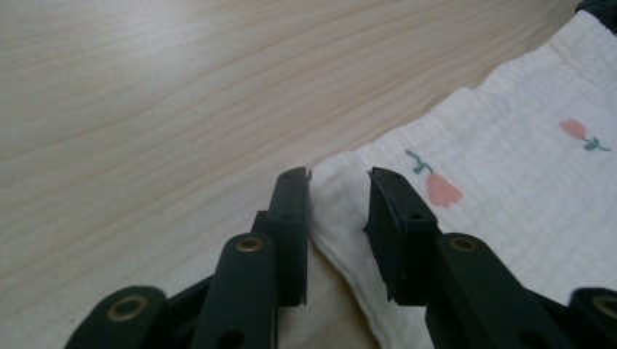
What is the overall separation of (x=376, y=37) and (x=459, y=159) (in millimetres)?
89

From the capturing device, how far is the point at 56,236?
0.093 m

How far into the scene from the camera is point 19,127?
107mm

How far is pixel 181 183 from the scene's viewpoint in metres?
0.109

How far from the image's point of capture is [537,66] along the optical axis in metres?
0.187

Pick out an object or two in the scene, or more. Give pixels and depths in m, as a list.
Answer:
- cloth [510, 167]: 0.135 m

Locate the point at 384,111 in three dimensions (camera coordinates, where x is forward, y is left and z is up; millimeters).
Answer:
(149, -37, 30)

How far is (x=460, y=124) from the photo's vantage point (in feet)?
0.468

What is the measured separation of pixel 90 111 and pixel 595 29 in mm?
292

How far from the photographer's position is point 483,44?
19.8 centimetres

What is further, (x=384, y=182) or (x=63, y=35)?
(x=63, y=35)

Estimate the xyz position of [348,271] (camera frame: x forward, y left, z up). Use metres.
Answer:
(0.089, -0.012, -0.027)

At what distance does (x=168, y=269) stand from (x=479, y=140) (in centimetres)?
13.5

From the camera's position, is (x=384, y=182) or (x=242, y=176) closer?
(x=384, y=182)

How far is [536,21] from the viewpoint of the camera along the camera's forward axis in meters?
0.229

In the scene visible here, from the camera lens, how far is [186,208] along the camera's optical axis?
10.6 cm

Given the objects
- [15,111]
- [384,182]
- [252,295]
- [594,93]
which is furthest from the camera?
[594,93]

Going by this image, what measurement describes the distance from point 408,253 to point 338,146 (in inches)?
2.69
